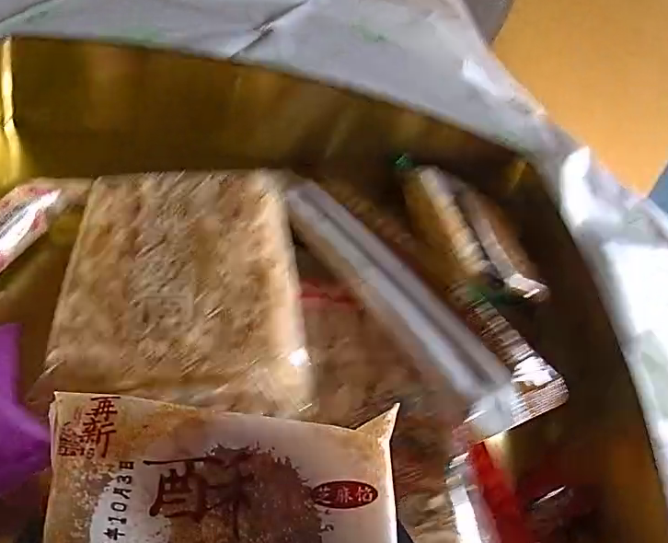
Has the spot at (365, 190) got more than 400 millimetres of space between it and the camera?
Answer: no
Distance of the spot at (435, 313) from the lens? A rough figure will do.
Answer: 193 millimetres
Find the distance between the spot at (165, 438) and the camera. A rough figure will do.
Answer: 103 millimetres
Seen from the camera, which is farther off, the spot at (589, 119) or the spot at (622, 466)?
Answer: the spot at (589, 119)
How far back from the lens is the spot at (545, 1)? A rough figure will do.
Answer: 860 millimetres
How far is the spot at (539, 491) from me, looking through this camera? A rough figure will do.
Answer: 186 millimetres
How far apart are the spot at (589, 119) and the spot at (365, 190) in real space, point to point? A rough figure will do.
Answer: 813 millimetres
